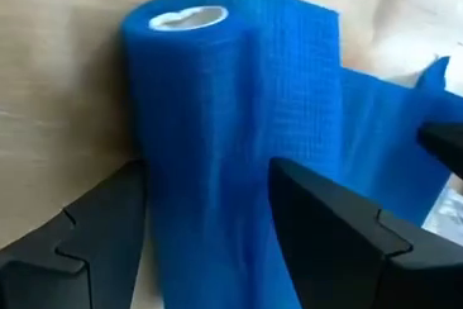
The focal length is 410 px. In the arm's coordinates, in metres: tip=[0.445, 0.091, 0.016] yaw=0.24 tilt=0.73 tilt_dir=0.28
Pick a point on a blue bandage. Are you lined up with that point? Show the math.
Blue bandage: pixel (234, 115)
Where the gripper would land if it went straight down: (211, 177)
Gap right in the image ≈ 0.007 m
Gap up in the image ≈ 0.016 m
Image right, in the arm's axes = (cos(yaw), sin(yaw)) = (cos(0.24), sin(0.24)) = (0.971, 0.238)
Image up, in the arm's axes = (-sin(yaw), cos(yaw)) = (-0.238, 0.971)
Move = gap right × image right + gap up × image up = 0.007 × (0.971, 0.238) + 0.016 × (-0.238, 0.971) = (0.003, 0.017) m
Goal = tip + move = (0.445, 0.091) + (0.003, 0.017) = (0.448, 0.108) m
Distance to move = √(0.003² + 0.017²) = 0.017 m
Lined up (within 0.02 m)? 0.017 < 0.02, so yes
